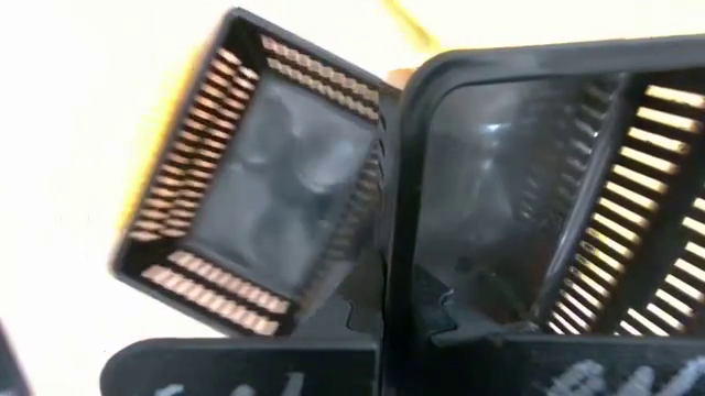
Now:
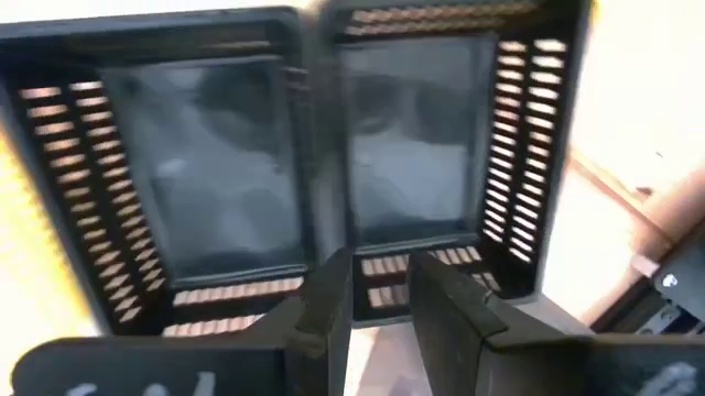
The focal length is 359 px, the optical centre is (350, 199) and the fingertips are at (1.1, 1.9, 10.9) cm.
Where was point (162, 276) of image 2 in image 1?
[183, 230]
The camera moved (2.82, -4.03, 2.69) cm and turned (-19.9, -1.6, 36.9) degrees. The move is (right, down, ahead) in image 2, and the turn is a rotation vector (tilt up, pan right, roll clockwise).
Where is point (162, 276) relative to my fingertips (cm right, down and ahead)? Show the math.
Same point in image 1: (183, 230)
Lens distortion: small
With the camera's turn undone = (183, 230) rotated by (19.9, 1.6, -36.9) degrees = (210, 202)
Disparity in y = 202 - 276 = -74 px
Pixels from centre = 202 - 199 = 3 px
Depth = (focal length * move down - pixels from centre * move ahead) / disparity = (359 * (-4.03) - 3 * 2.69) / (-74) = (-1446.77 - 8.07) / (-74) = -1454.84 / (-74) = 19.7 cm
Right of the camera = (x - centre x) * depth / focal length = (162 - 350) * 19.7 / 359 = -10.3 cm
Down from the camera = (y - centre y) * depth / focal length = (276 - 199) * 19.7 / 359 = 4.2 cm
From the fingertips = (right, down, depth) - fingertips = (-10.3, 4.2, 19.7) - (1.1, 1.9, 10.9) = (-11.4, 2.3, 8.8) cm
Is that point where the fingertips would close? no
